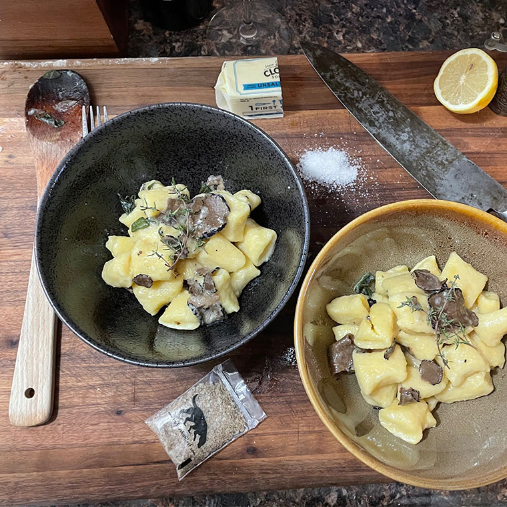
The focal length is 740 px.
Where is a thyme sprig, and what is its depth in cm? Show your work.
Location: (441, 319)
Endpoints: (415, 295), (448, 367)
Span in pixels = sqrt((448 - 415)^2 + (367 - 295)^2) = 79 px
Physical span ≈ 5.6 cm
Distance = focal length * physical span / span in pixels = 740 * 5.6 / 79 = 52.5 cm
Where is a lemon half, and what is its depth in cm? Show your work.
Location: (467, 81)
Endpoints: (445, 107), (488, 55)
Span in pixels = sqrt((488 - 445)^2 + (107 - 55)^2) = 67 px
Physical span ≈ 5.8 cm
Distance = focal length * physical span / span in pixels = 740 * 5.8 / 67 = 64.1 cm
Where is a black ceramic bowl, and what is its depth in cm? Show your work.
Location: (100, 211)
Endpoints: (54, 305), (276, 145)
Span in pixels = sqrt((276 - 54)^2 + (305 - 145)^2) = 274 px
Physical span ≈ 21.1 cm
Distance = focal length * physical span / span in pixels = 740 * 21.1 / 274 = 57.0 cm
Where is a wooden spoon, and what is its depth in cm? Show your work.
Location: (38, 315)
Endpoints: (27, 425), (59, 70)
Span in pixels = sqrt((59 - 27)^2 + (425 - 70)^2) = 356 px
Physical span ≈ 30.0 cm
Distance = focal length * physical span / span in pixels = 740 * 30.0 / 356 = 62.4 cm
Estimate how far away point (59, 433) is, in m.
0.589
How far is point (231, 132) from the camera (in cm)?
57.5
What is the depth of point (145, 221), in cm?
56.7
